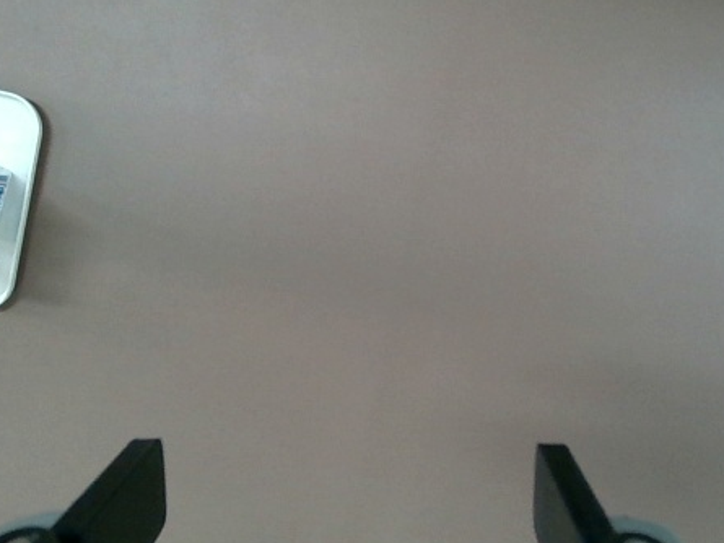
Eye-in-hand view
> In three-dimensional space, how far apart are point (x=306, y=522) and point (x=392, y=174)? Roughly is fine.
366 mm
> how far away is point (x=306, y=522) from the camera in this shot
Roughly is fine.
665 mm
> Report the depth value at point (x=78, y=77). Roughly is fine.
617 mm
